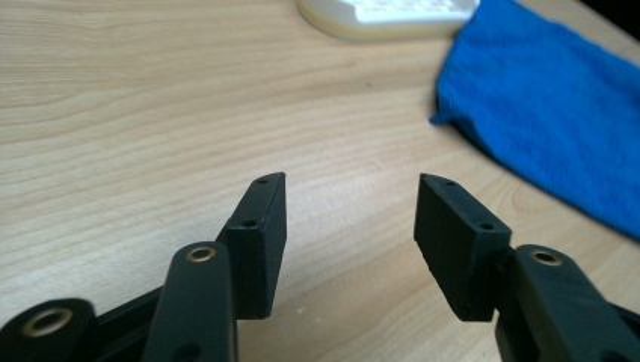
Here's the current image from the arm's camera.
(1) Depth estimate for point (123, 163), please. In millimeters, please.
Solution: 134
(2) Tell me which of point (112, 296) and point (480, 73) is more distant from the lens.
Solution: point (480, 73)
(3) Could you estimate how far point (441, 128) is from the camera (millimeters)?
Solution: 207
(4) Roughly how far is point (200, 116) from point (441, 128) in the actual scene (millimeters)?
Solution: 143
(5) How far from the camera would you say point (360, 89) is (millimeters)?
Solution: 205
